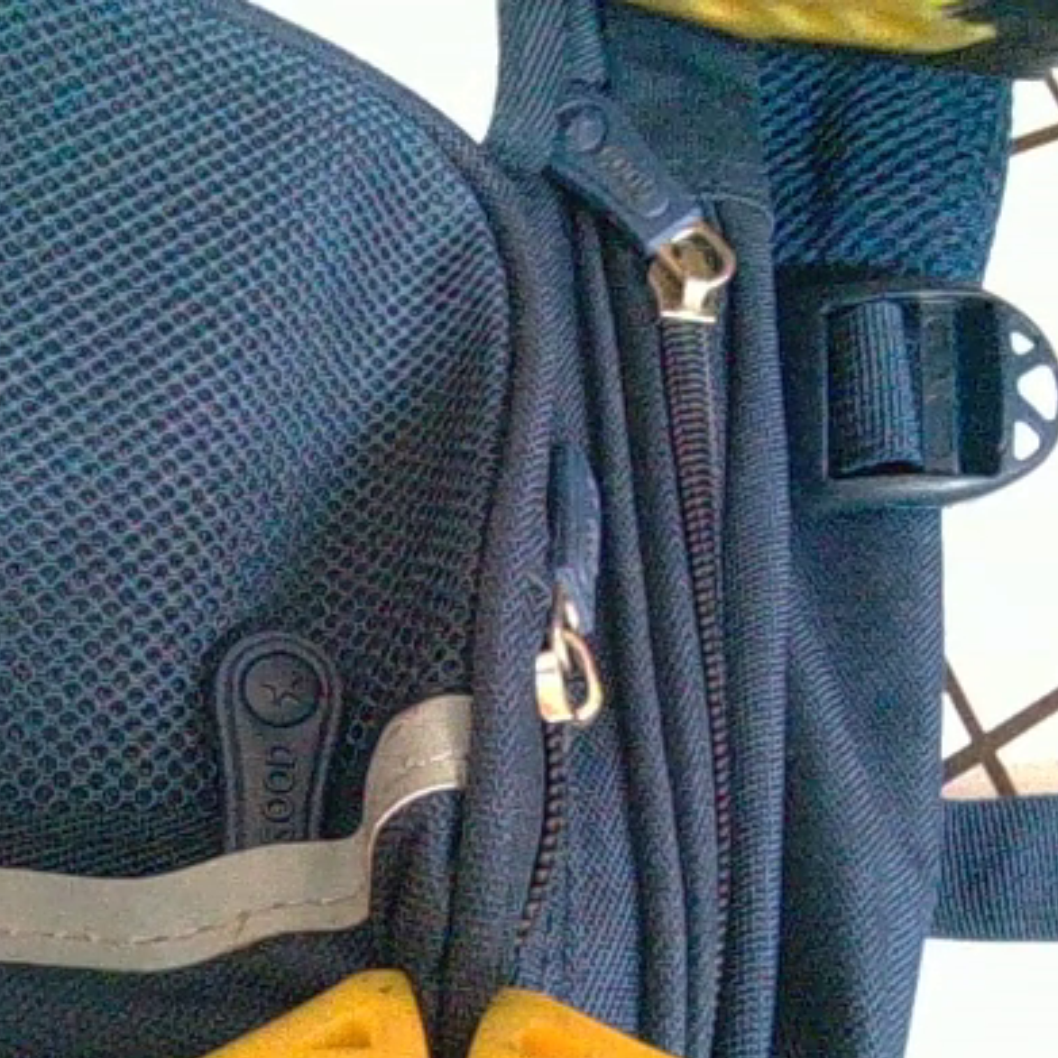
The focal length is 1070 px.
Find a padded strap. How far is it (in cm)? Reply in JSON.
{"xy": [1037, 867], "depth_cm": 17.5}
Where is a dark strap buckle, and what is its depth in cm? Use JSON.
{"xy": [924, 385], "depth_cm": 14.9}
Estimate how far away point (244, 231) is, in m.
0.120
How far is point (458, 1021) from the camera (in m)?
0.086
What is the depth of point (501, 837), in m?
0.097
